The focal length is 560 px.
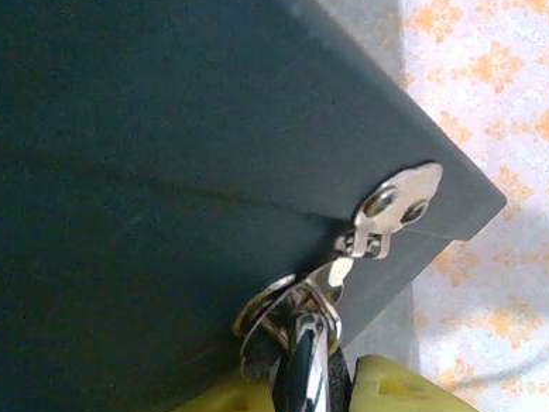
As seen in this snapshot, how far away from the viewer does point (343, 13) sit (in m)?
0.443

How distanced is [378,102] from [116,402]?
0.055 metres

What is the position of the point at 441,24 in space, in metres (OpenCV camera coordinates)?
(0.196, -0.213, 0.635)

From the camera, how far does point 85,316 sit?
0.204 feet

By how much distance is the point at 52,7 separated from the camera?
0.038 m

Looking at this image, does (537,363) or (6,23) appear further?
(537,363)

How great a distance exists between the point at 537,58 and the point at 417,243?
557 mm

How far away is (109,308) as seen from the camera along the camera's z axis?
0.209 feet

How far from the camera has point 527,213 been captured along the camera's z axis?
0.590 m

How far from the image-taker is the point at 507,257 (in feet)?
1.965

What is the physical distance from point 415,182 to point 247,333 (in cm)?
3.7

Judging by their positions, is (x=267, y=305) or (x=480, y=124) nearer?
(x=267, y=305)

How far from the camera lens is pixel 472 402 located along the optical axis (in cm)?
61.3

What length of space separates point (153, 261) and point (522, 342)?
0.616 m

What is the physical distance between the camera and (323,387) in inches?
2.83

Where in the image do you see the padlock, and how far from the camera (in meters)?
[308, 408], 0.070 meters

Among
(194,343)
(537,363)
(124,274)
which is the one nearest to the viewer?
(124,274)

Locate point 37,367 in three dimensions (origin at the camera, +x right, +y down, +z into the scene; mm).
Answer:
(-26, 18, 63)
